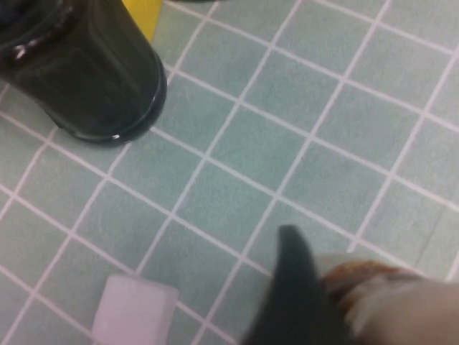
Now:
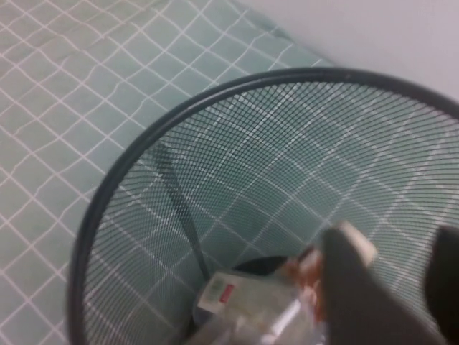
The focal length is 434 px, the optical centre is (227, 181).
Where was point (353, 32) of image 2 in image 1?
out of view
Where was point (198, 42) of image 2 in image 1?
out of view
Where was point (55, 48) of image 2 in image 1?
out of view
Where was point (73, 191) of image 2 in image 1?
out of view
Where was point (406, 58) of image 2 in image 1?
out of view
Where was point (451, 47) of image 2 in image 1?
out of view
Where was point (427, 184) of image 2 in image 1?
out of view
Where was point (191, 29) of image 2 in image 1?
out of view
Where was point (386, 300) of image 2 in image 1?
on the gripper
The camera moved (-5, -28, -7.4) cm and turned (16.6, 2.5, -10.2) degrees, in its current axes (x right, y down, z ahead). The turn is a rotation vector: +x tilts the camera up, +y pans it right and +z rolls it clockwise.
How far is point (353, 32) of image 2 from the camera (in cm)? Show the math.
Same point in image 1: out of view, so can't triangulate
Depth by eye ≈ 51.9 cm
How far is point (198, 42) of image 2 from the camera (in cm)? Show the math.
Same point in image 1: out of view, so can't triangulate
Depth by eye ≈ 63.8 cm
